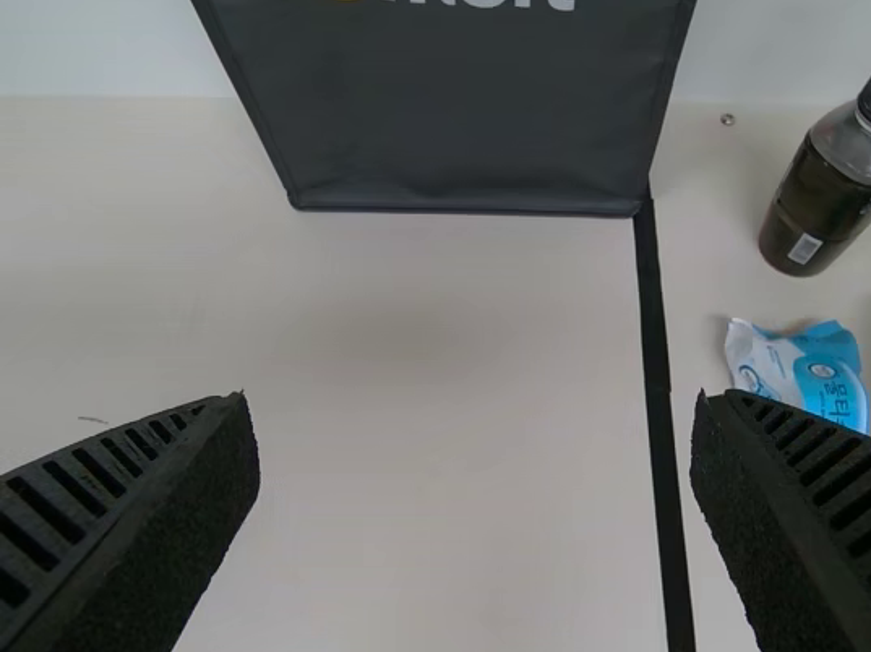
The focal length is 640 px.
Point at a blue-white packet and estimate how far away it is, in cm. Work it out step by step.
Pixel: (808, 370)
Opposite edges: (733, 375), (858, 377)
Apparent size = √((858 − 733)² + (377 − 375)²) = 125 px
Real size ≈ 8.1 cm
Depth = focal length × real size / apparent size = 640 × 8.1 / 125 = 41.5 cm
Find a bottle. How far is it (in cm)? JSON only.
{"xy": [863, 150], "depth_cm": 41.7}
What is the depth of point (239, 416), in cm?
10.8
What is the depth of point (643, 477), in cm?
45.0
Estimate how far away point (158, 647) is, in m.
0.08
